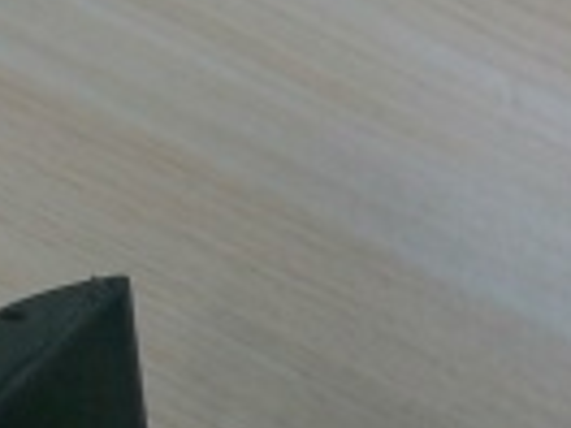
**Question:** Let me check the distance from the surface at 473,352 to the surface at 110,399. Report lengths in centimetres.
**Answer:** 5.6 centimetres

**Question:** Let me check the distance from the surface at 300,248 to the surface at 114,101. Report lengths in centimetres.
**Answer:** 3.9 centimetres

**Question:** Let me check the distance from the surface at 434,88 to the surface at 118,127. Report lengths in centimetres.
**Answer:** 4.7 centimetres

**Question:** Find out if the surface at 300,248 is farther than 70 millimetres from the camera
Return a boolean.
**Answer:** true

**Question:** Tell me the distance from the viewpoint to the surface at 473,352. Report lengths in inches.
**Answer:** 4.9 inches

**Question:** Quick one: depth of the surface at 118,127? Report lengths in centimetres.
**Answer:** 15.0 centimetres

